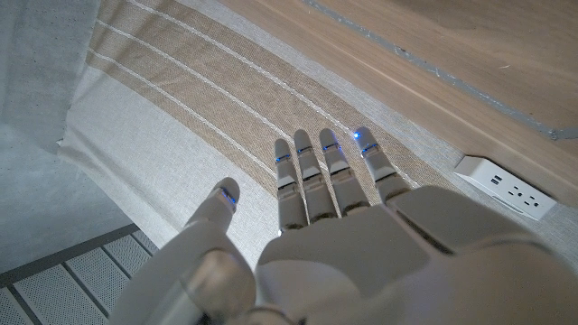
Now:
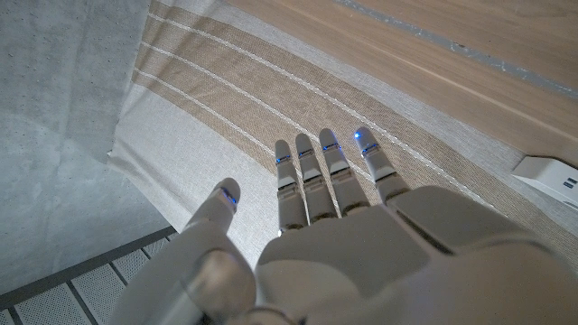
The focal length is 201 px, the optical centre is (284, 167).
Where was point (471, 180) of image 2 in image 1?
[421, 176]
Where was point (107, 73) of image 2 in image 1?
[54, 52]
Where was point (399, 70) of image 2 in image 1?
[358, 70]
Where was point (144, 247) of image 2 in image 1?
[105, 246]
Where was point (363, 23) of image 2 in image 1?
[320, 21]
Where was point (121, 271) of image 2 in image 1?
[76, 272]
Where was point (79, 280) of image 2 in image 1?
[23, 283]
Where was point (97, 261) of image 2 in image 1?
[47, 262]
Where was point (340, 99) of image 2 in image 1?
[306, 95]
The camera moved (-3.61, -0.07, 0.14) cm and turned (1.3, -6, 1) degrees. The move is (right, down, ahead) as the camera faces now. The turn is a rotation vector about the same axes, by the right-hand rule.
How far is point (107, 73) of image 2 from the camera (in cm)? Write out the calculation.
Same point in image 1: (54, 52)
Lens distortion: small, but non-square pixels can throw off triangulation
Estimated depth ≈ 84.4 cm
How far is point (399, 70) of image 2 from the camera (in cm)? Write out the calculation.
Same point in image 1: (358, 70)
Lens distortion: small, but non-square pixels can throw off triangulation
Estimated depth ≈ 39.5 cm
